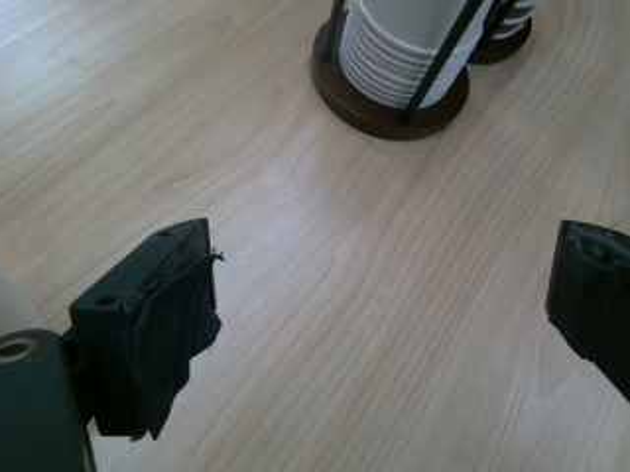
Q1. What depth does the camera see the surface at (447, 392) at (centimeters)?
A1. 20.8 cm from the camera.

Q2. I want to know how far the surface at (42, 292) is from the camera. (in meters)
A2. Looks like 0.199 m.

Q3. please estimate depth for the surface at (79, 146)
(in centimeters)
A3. The camera is 23.2 cm from the surface at (79, 146).

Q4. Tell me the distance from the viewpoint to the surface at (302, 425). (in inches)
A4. Around 7.6 in.

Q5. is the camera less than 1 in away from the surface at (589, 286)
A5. No.

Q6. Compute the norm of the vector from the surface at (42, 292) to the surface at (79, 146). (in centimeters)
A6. They're about 8.0 cm apart.

